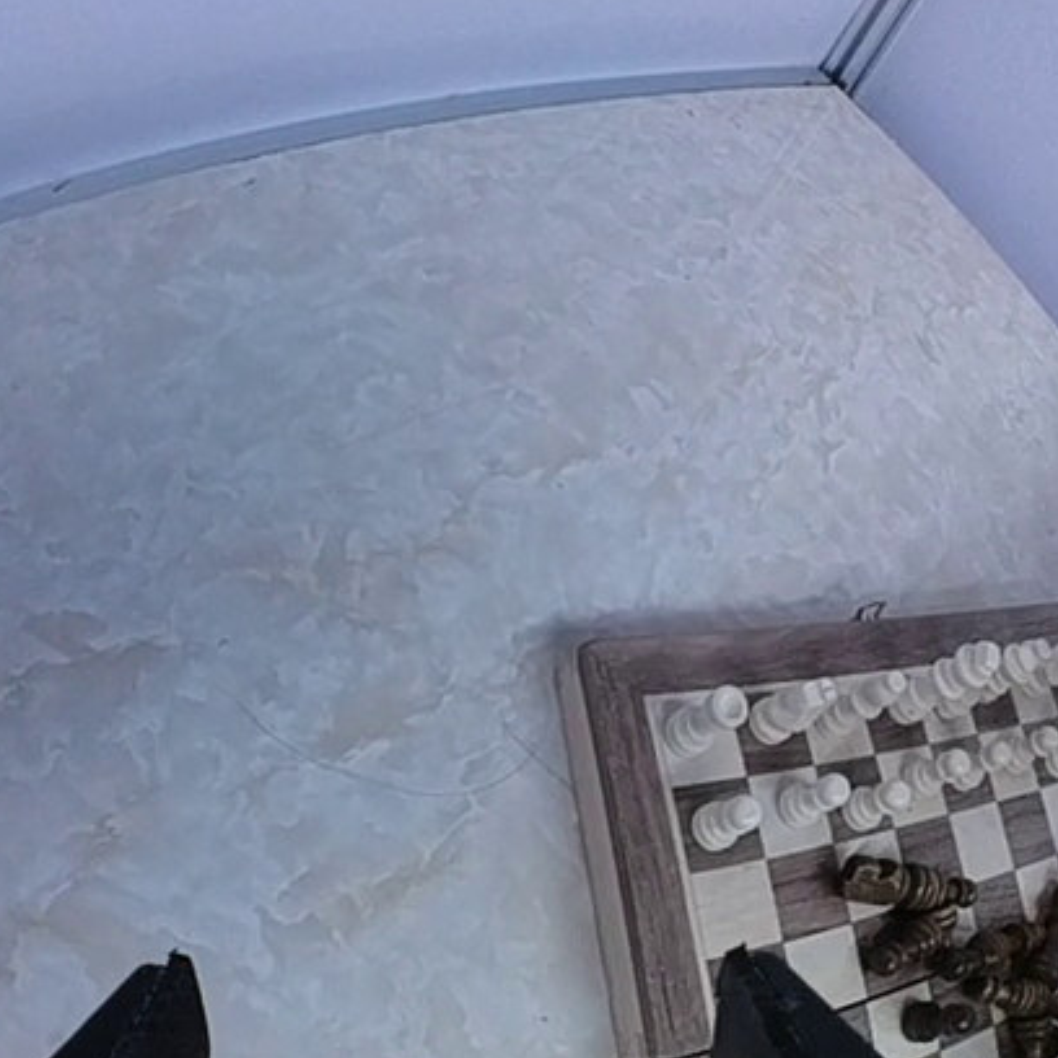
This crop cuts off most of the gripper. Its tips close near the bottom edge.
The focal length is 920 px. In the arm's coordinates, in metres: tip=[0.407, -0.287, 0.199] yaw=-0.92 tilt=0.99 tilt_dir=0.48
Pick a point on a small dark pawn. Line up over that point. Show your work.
Small dark pawn: at (924, 1020)
Going straight down, the gripper lands at: (305, 1019)
Gap right in the picture: about 0.210 m
Gap up in the picture: about -0.018 m
Picture right, in the arm's axes = (cos(yaw), sin(yaw)) = (cos(-0.92), sin(-0.92)) = (0.606, -0.796)
Picture up, in the arm's axes = (-sin(yaw), cos(yaw)) = (0.796, 0.606)
Move = gap right * picture right + gap up * picture up = 0.210 * (0.606, -0.796) + (-0.018) * (0.796, 0.606) = (0.113, -0.178) m
Goal = tip + move = (0.407, -0.287) + (0.113, -0.178) = (0.520, -0.465) m
Length of the move = sqrt(0.113^2 + (-0.178)^2) = 0.211 m
Lined up already (within 0.02 m)? 0.211 >= 0.02, so no
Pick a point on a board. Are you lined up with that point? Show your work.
Board: at (678, 903)
Going straight down, the gripper lands at: (305, 1019)
Gap right in the picture: about 0.115 m
Gap up in the picture: about 0.034 m
Picture right, in the arm's axes = (cos(yaw), sin(yaw)) = (cos(-0.92), sin(-0.92)) = (0.606, -0.796)
Picture up, in the arm's axes = (-sin(yaw), cos(yaw)) = (0.796, 0.606)
Move = gap right * picture right + gap up * picture up = 0.115 * (0.606, -0.796) + 0.034 * (0.796, 0.606) = (0.097, -0.071) m
Goal = tip + move = (0.407, -0.287) + (0.097, -0.071) = (0.504, -0.358) m
Length of the move = sqrt(0.097^2 + (-0.071)^2) = 0.120 m
Lined up (within 0.02 m)? 0.120 >= 0.02, so no
